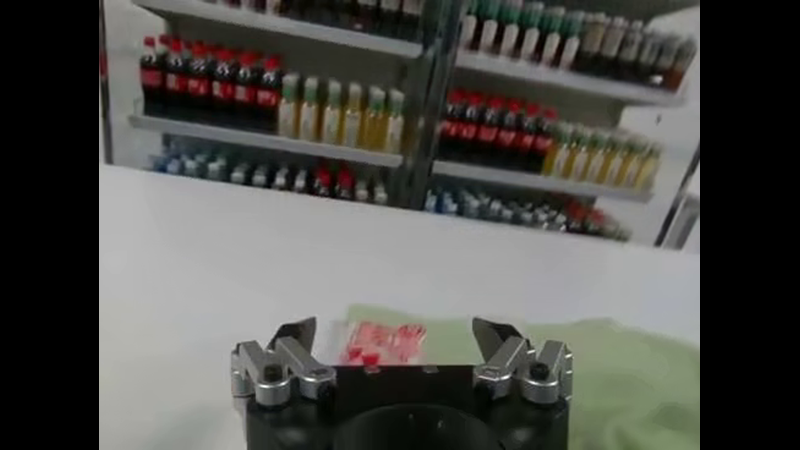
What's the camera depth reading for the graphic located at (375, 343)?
About 28 centimeters.

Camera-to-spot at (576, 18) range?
Around 139 centimeters.

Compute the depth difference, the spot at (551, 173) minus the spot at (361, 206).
Roughly 94 centimeters farther from the camera.

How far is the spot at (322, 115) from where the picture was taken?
About 134 centimeters from the camera.

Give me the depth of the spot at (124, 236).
Around 36 centimeters.

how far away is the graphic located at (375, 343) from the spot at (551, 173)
About 138 centimeters apart.

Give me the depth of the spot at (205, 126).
The camera is 123 centimeters from the spot at (205, 126).

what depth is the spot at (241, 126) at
Looks like 128 centimeters.

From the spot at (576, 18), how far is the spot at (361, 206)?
About 123 centimeters apart.

